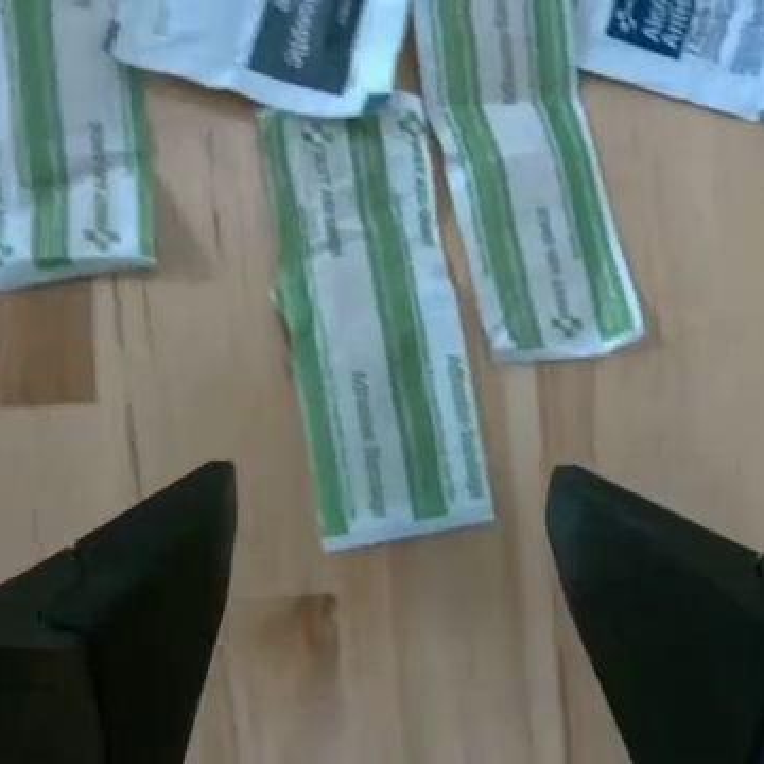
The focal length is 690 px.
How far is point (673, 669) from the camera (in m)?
0.075
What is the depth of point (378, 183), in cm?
13.8
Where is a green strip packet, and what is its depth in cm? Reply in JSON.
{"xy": [374, 319], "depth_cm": 13.6}
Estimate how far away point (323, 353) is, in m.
0.134
